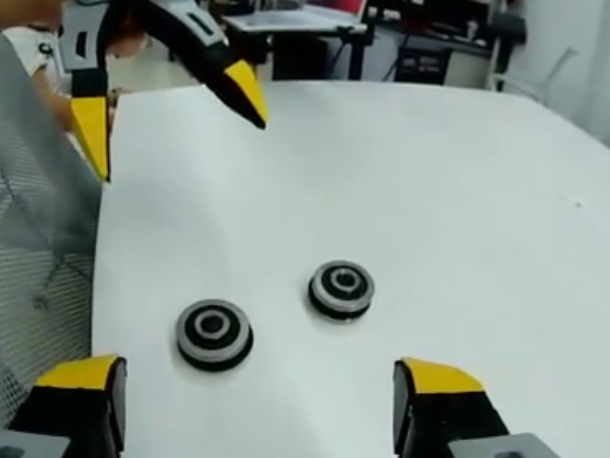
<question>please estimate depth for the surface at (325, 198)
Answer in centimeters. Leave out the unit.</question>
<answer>33.2</answer>
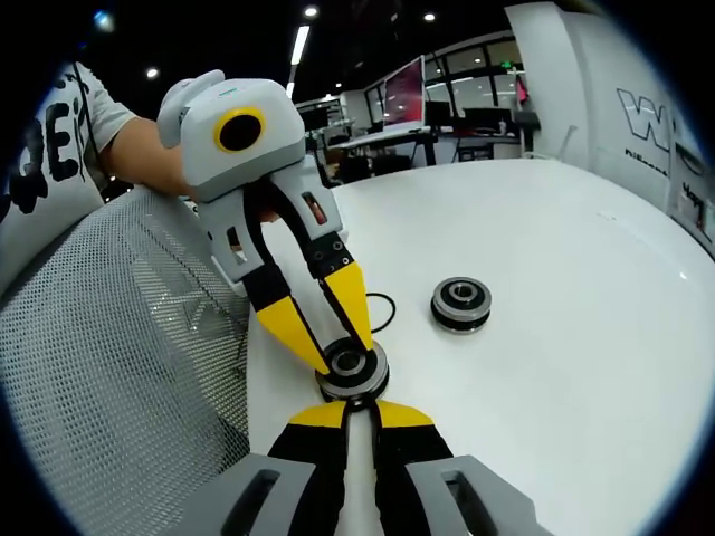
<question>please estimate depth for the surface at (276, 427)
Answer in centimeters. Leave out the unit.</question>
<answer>11.7</answer>
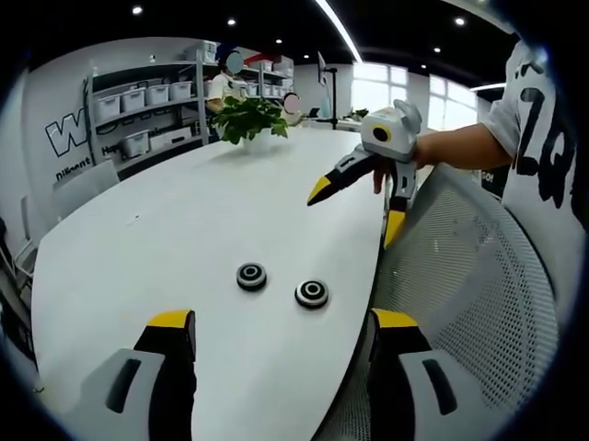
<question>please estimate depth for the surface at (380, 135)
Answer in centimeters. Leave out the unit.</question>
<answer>21.7</answer>
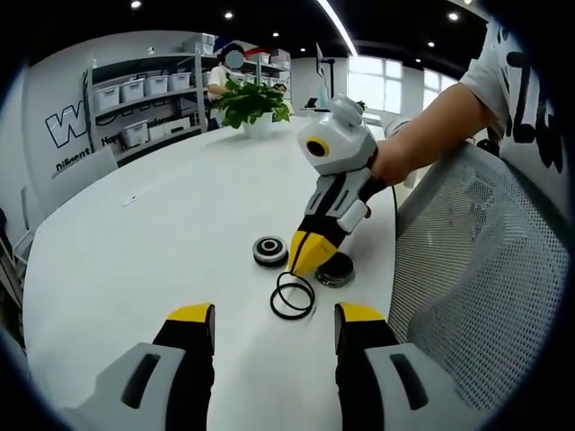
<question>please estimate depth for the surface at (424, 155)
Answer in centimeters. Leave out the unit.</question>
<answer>20.0</answer>
